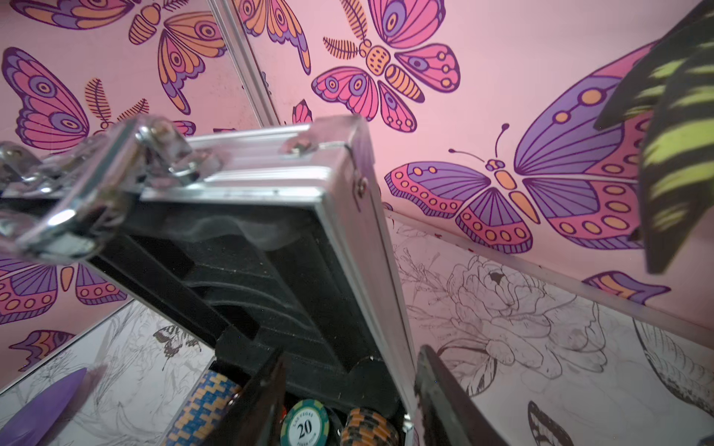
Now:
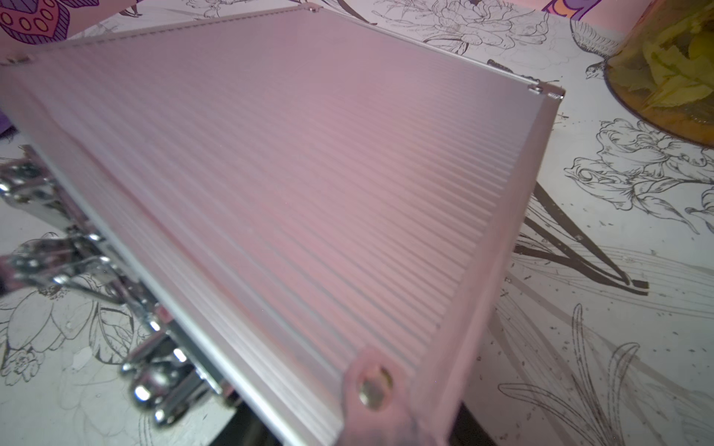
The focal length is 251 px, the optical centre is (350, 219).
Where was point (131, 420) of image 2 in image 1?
out of view
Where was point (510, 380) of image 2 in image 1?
out of view
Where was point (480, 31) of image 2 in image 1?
[509, 335]
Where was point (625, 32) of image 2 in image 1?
out of view
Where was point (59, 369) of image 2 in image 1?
out of view
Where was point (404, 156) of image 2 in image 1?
out of view
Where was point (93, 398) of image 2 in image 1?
out of view
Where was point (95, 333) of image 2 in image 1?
out of view
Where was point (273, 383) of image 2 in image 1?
moved
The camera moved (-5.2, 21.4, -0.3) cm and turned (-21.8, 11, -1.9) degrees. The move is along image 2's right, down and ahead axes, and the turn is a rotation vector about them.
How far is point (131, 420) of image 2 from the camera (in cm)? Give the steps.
Same point in image 1: out of view, so can't triangulate
Depth by eye ≈ 14.1 cm
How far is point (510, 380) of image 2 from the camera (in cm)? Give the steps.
Same point in image 1: out of view, so can't triangulate
Depth by eye ≈ 13.9 cm
